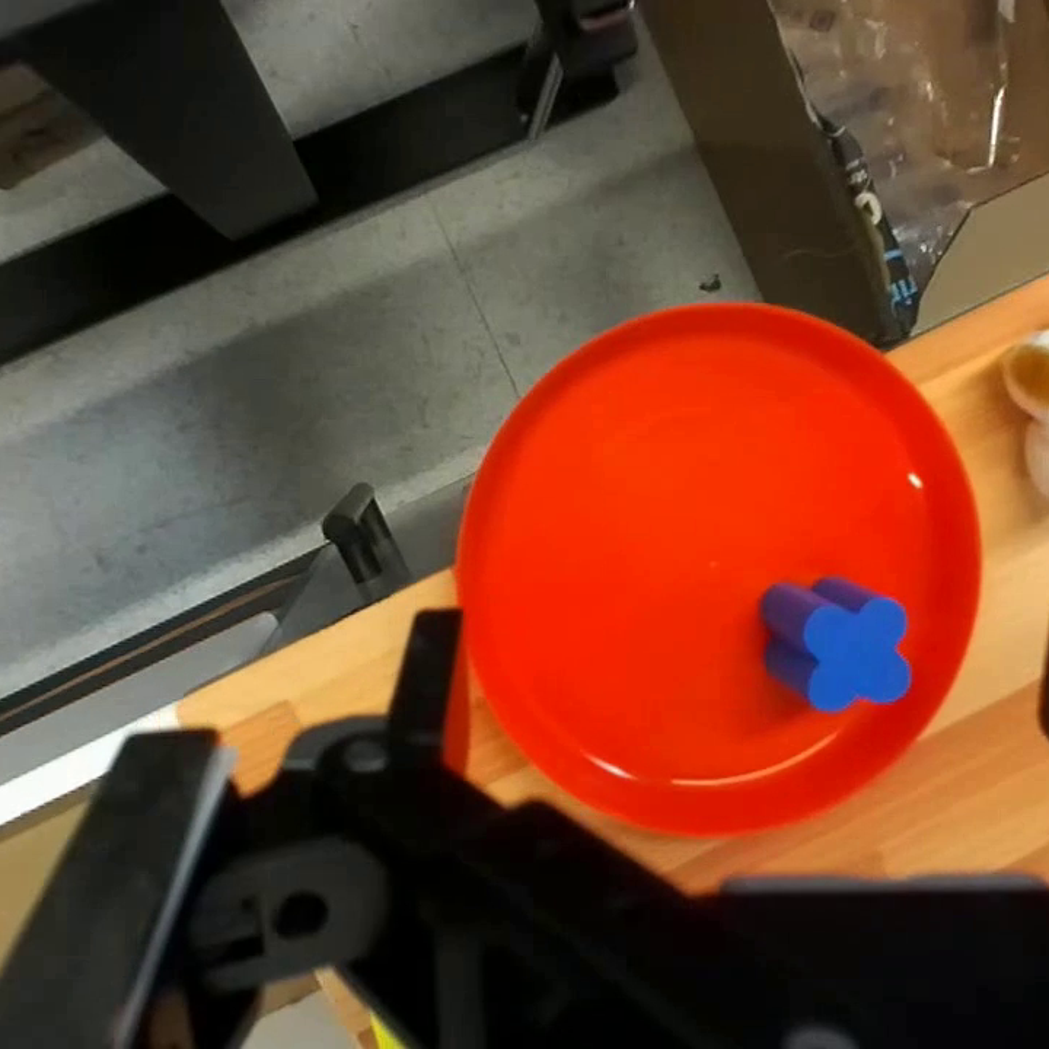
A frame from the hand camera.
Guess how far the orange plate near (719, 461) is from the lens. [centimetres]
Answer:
37.8
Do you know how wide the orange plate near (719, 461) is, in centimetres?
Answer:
17.9
